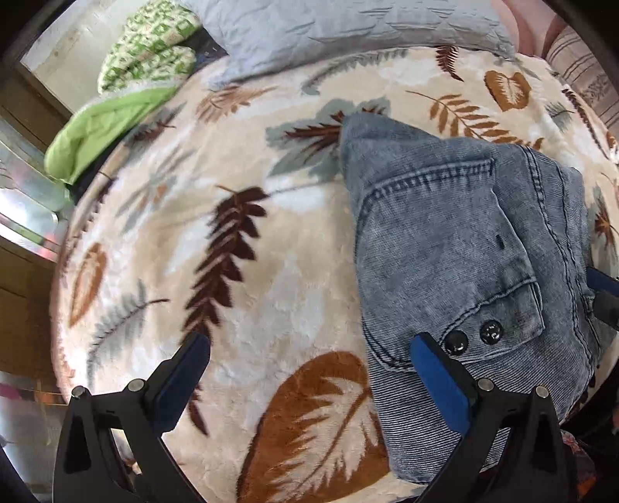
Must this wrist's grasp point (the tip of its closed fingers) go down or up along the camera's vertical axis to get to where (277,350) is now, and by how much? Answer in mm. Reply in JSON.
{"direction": "down", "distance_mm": 26}

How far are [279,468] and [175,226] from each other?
0.244 meters

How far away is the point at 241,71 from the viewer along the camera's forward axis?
300mm

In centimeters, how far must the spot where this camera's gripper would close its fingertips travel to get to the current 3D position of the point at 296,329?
3.5

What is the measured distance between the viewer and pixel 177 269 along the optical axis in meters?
0.201

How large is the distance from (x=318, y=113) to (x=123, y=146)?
39.8 centimetres

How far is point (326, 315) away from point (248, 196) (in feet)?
0.433

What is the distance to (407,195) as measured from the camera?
0.120 m

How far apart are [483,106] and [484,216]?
9.34 inches

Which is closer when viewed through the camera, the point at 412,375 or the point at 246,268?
the point at 412,375

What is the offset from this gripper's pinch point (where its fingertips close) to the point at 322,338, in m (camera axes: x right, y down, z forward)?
(0.009, 0.015, 0.027)

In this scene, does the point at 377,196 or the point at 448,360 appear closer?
the point at 448,360

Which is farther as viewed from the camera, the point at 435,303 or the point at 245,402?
the point at 245,402

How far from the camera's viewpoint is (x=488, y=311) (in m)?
0.107

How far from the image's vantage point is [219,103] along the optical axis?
30.2 centimetres

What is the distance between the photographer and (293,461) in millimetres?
133

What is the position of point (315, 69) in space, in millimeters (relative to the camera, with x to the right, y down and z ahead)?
(12, -317, 286)

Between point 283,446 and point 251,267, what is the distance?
14.3 cm

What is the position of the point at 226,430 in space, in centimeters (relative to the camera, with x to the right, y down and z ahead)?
(-6.5, 13.1, 14.7)

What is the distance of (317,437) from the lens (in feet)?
0.445

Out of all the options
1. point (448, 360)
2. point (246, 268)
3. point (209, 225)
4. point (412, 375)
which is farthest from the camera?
point (209, 225)

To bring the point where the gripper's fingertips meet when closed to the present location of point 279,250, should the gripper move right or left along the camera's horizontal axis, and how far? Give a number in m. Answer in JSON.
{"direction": "left", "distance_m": 0.022}

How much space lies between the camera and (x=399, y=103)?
0.221 metres

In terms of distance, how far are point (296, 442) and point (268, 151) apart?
0.269 metres

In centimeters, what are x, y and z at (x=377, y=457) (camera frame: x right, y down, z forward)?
(4.9, 13.8, 12.4)

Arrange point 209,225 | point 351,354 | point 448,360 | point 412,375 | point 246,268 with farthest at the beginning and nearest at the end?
point 209,225 > point 246,268 > point 351,354 > point 412,375 > point 448,360

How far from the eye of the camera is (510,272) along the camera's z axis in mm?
100
